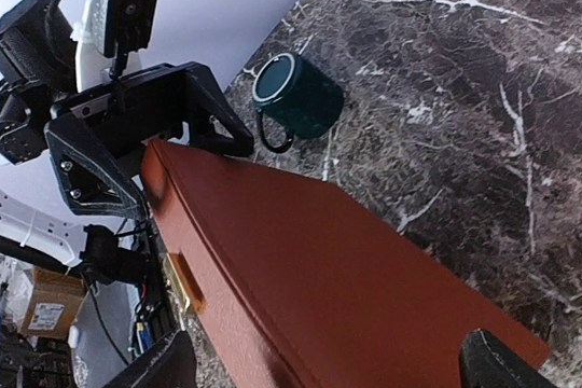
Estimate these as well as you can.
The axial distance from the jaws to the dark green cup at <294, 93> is 34.6 cm.
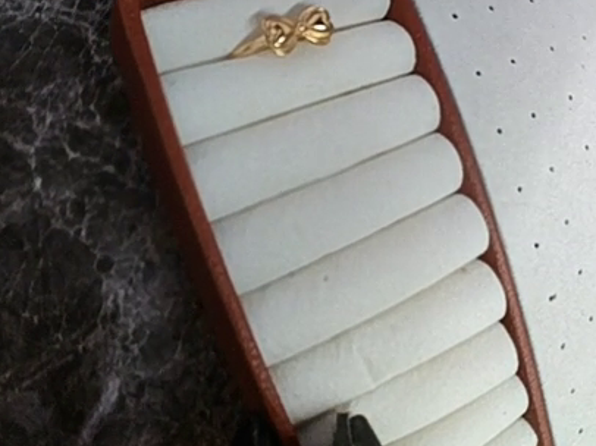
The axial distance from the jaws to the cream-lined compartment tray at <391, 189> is 2.5 cm.
